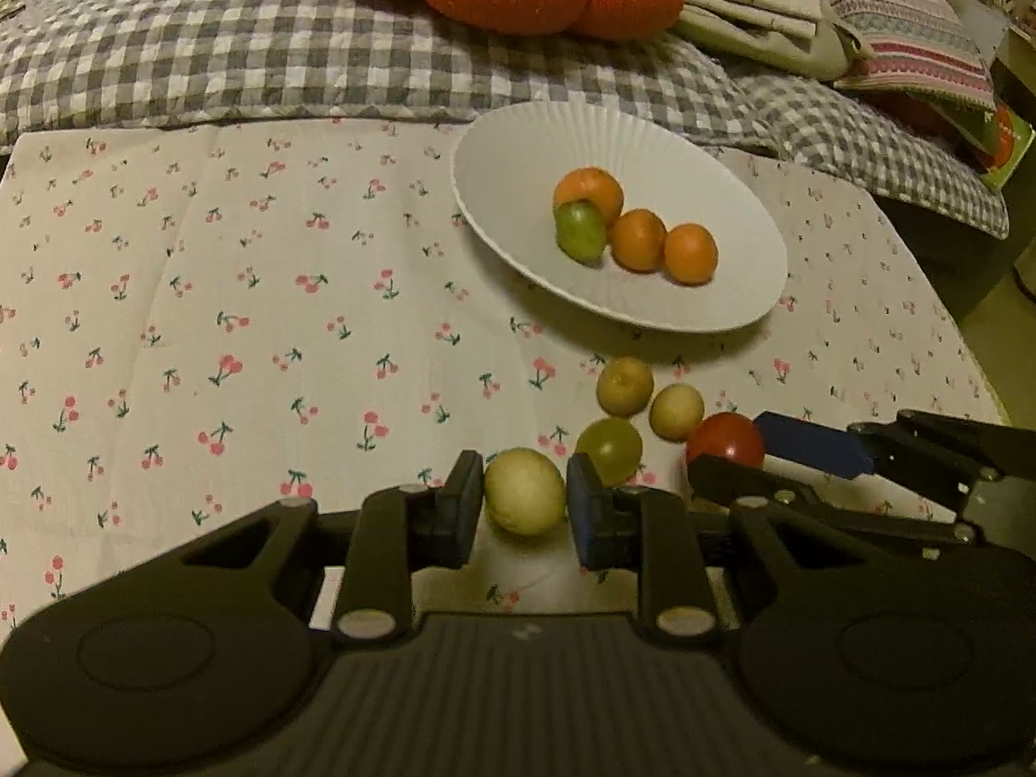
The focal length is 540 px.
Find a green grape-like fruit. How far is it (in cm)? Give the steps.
Pixel: (609, 451)
Edge pixels: (591, 424), (635, 473)
Apparent span = √((635 − 591)² + (473 − 424)²) = 66 px
Real span ≈ 2.9 cm
Distance = focal length × real span / apparent span = 540 × 2.9 / 66 = 23.7 cm
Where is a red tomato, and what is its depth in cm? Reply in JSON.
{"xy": [724, 441], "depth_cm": 20.3}
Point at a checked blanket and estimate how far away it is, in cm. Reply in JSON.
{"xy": [242, 36], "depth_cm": 32.0}
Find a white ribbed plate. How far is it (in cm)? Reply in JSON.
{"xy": [503, 154], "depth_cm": 32.7}
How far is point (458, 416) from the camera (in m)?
0.24
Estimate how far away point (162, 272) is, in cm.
24.7
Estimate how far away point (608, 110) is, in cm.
37.5
